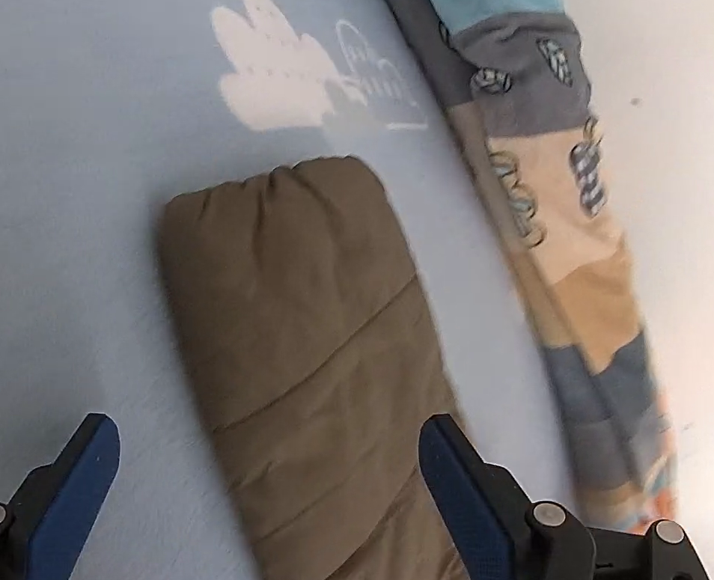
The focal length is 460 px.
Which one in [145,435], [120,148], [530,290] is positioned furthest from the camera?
[530,290]

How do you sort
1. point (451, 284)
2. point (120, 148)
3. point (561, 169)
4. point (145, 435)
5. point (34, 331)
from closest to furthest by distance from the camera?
point (34, 331)
point (145, 435)
point (120, 148)
point (451, 284)
point (561, 169)

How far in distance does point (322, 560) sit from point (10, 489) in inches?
4.46

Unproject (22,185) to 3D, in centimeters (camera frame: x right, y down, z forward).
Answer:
(-10.9, -3.6, 12.2)

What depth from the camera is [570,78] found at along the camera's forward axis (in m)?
0.431

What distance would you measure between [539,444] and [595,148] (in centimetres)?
33.7

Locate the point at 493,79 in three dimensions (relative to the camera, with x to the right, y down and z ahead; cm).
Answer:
(14.7, -21.1, 42.4)

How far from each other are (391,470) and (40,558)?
0.158 metres

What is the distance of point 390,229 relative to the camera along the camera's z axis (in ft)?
0.745

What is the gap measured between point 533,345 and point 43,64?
1.726 ft

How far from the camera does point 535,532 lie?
0.233 feet

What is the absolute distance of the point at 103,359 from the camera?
13.2 centimetres

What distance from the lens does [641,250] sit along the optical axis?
2.828 feet

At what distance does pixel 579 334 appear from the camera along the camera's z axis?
51.5 centimetres

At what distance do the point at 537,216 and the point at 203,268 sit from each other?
1.381 feet

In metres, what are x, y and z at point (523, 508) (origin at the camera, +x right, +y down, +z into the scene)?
(0.033, 0.040, 0.077)

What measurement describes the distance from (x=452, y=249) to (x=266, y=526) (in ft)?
0.957

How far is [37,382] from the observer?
112 mm

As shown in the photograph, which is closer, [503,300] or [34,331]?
[34,331]

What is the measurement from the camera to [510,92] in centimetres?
42.2

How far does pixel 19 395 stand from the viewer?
106 millimetres

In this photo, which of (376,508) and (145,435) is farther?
(376,508)

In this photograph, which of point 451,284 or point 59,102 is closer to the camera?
point 59,102
